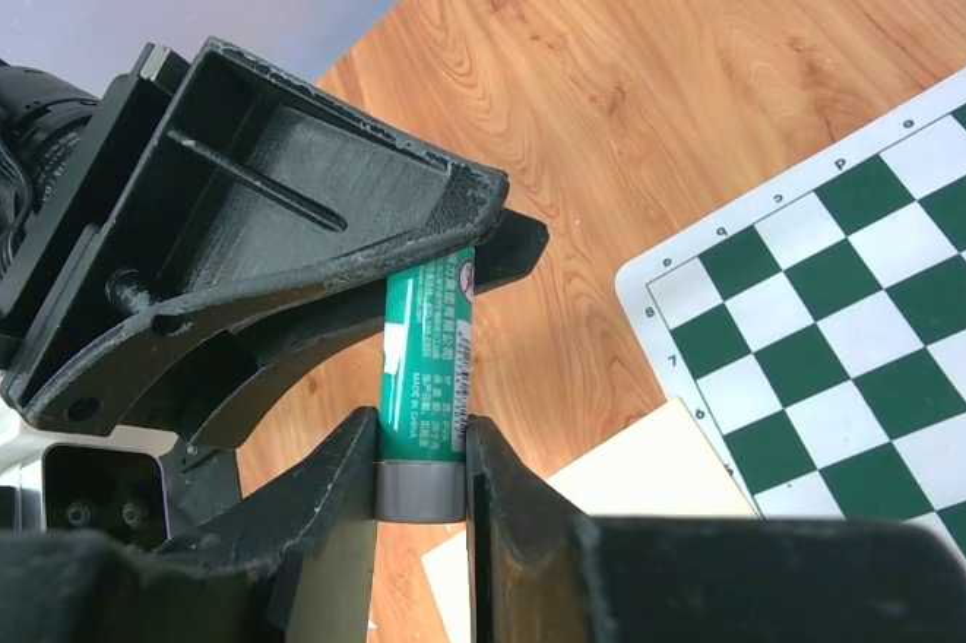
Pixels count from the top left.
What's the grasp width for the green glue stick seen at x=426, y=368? approx. 1.8 cm
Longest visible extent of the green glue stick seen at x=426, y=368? approx. 5.4 cm
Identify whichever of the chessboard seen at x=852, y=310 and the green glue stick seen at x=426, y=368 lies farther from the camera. the chessboard
